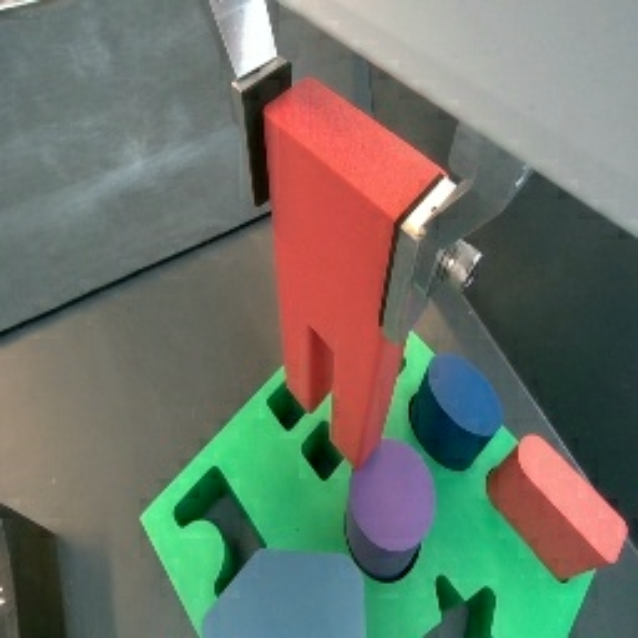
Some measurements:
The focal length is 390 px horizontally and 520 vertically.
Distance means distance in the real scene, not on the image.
| point (295,537)–point (287,262) distance | 15.9 cm |
| direct distance point (427,424)–point (557,355) | 14.9 cm |
| range offset point (427,424) behind point (375,330) | 13.2 cm |
| point (375,330) to point (80,497) straight line | 29.8 cm |
| point (557,355) distance from viewpoint | 33.6 cm |
| point (390,53) z distance from camera | 8.0 cm |
| range to point (295,537) | 26.3 cm |
| farther from camera (point (80,497) vs point (287,262)) | point (80,497) |
